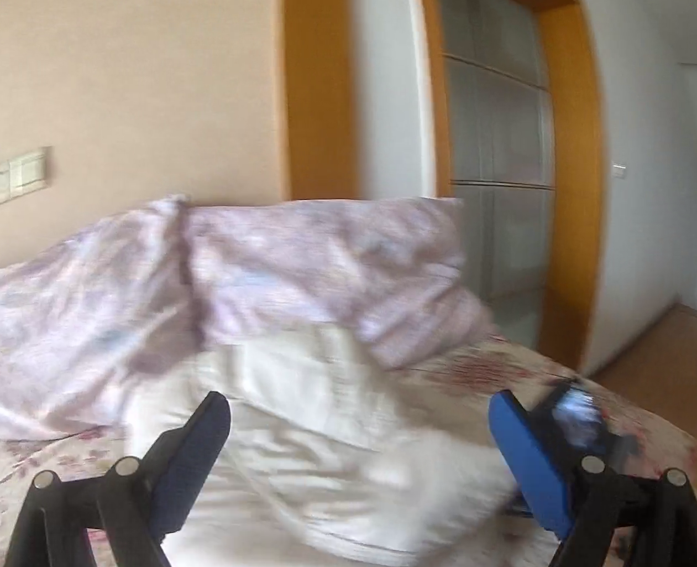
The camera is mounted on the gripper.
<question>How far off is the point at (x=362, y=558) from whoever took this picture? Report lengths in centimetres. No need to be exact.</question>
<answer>14 cm.</answer>
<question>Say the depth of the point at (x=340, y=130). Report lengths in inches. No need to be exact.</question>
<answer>26 in.</answer>
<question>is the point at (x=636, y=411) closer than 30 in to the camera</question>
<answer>Yes.</answer>
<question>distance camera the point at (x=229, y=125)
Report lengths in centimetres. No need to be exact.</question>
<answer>59 cm.</answer>
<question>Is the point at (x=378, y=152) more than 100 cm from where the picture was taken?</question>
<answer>No.</answer>
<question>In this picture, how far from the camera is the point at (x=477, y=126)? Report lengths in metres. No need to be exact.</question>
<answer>1.15 m.</answer>
